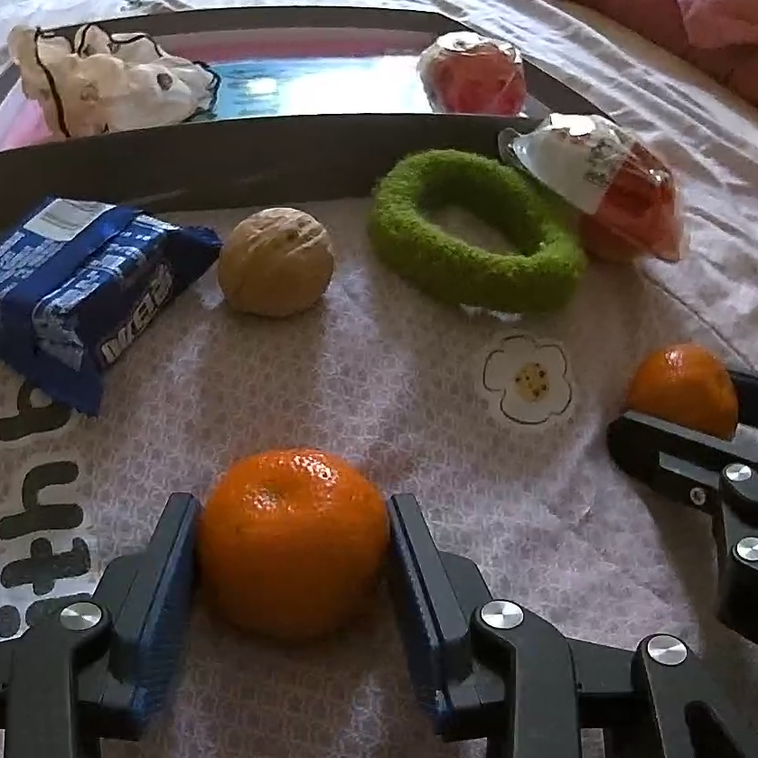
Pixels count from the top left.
The walnut vs the blue snack packet: which is smaller in real life? The walnut.
To place the blue snack packet at the walnut, which direction across the image would it travel, left or right? Right.
